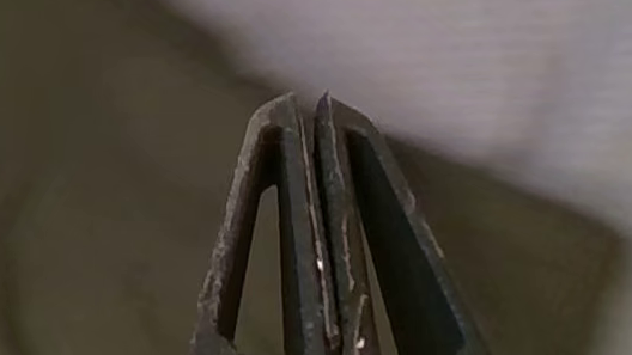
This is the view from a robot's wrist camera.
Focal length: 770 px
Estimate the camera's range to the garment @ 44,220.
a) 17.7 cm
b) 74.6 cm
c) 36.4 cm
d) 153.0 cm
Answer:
c) 36.4 cm
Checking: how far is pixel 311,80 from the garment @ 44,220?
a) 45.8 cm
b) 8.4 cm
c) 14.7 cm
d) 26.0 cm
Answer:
c) 14.7 cm
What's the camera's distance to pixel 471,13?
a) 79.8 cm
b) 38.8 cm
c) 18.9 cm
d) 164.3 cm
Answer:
b) 38.8 cm
